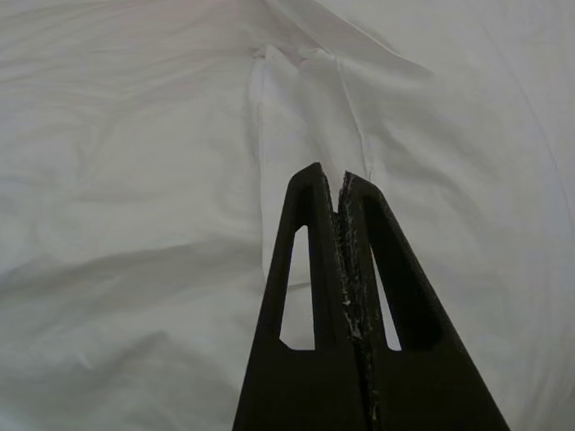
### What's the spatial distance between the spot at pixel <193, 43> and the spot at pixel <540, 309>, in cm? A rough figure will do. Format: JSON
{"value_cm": 45}

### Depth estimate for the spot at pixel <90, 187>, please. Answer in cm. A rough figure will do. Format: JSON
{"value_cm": 38}

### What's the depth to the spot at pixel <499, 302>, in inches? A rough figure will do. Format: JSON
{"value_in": 11}

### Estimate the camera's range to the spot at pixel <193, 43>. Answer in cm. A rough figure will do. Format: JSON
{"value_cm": 58}

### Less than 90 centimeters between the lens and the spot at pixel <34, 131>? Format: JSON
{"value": true}

